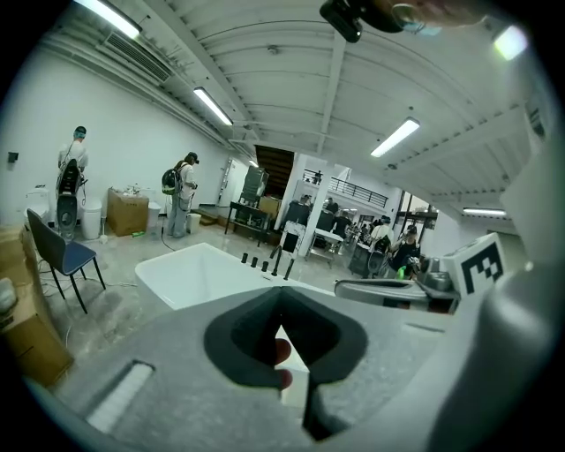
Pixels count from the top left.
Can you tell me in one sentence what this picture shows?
It is a wide-angle view from a gripper, looking past its dark jaws into a bright, white-walled workspace with people, furniture and boxes.
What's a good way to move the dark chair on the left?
Hold it firmly by the backrest and lift it so the legs don't catch on the cable on the floor.
Tell me which of the point at x=236, y=227 and the tub at x=190, y=273 sits nearer to the lens.
Out of the point at x=236, y=227 and the tub at x=190, y=273, closest to the camera is the tub at x=190, y=273.
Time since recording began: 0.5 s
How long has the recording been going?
The recording has been going for 0.5 s.
From the camera, how far is the point at x=388, y=155? Roughly is fine.
From the viewpoint of this photo, the point at x=388, y=155 is 2.3 meters away.
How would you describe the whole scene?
A gripper with dark jaws fills the bottom of the view, with a white, open container just beyond it. Behind that is a large white room with long ceiling lights, where several people stand among chairs, tables and cardboard boxes. A black-and-white square marker is visible on the right.
